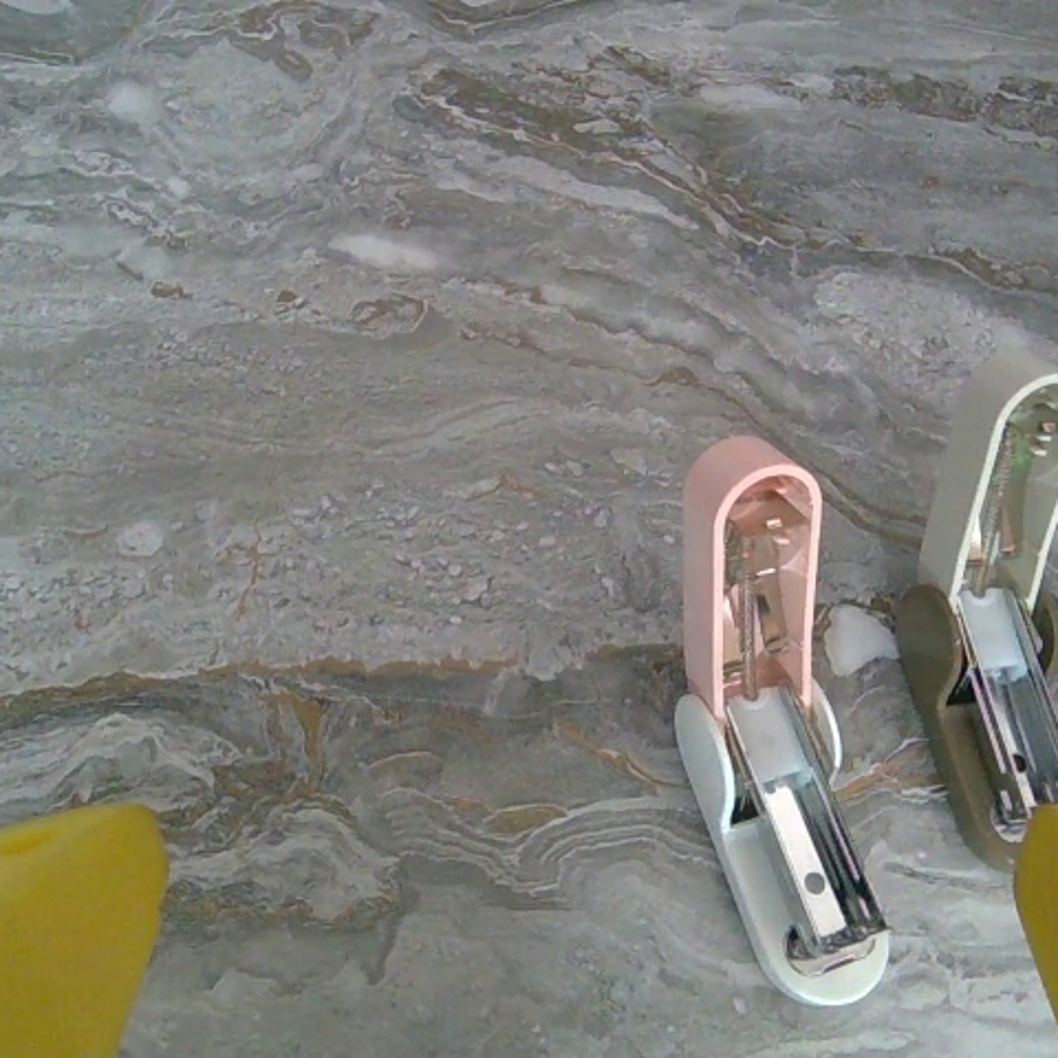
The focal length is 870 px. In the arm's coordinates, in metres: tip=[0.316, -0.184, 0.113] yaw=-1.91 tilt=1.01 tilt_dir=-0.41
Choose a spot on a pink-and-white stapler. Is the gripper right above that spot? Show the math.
Pink-and-white stapler: at (765, 739)
Going straight down, the gripper lands at: (535, 956)
Offset right in the picture ≈ 0.046 m
Offset up in the picture ≈ 0.041 m
Picture right, in the arm's axes = (cos(yaw), sin(yaw)) = (cos(-1.91), sin(-1.91)) = (-0.333, -0.943)
Picture up, in the arm's axes = (-sin(yaw), cos(yaw)) = (0.943, -0.333)
Move = offset right * picture right + offset up * picture up = 0.046 * (-0.333, -0.943) + 0.041 * (0.943, -0.333) = (0.023, -0.057) m
New position = tip + move = (0.316, -0.184) + (0.023, -0.057) = (0.339, -0.241) m
Distance to move = sqrt(0.023^2 + (-0.057)^2) = 0.061 m
Lined up (within 0.02 m)? 0.061 >= 0.02, so no
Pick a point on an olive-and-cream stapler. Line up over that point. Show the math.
Olive-and-cream stapler: at (997, 640)
Going straight down, the gripper lands at: (535, 956)
Offset right in the picture ≈ 0.103 m
Offset up in the picture ≈ 0.066 m
Picture right, in the arm's axes = (cos(yaw), sin(yaw)) = (cos(-1.91), sin(-1.91)) = (-0.333, -0.943)
Picture up, in the arm's axes = (-sin(yaw), cos(yaw)) = (0.943, -0.333)
Move = offset right * picture right + offset up * picture up = 0.103 * (-0.333, -0.943) + 0.066 * (0.943, -0.333) = (0.028, -0.119) m
New position = tip + move = (0.316, -0.184) + (0.028, -0.119) = (0.344, -0.303) m
Distance to move = sqrt(0.028^2 + (-0.119)^2) = 0.122 m
Lined up already (within 0.02 m)? 0.122 >= 0.02, so no
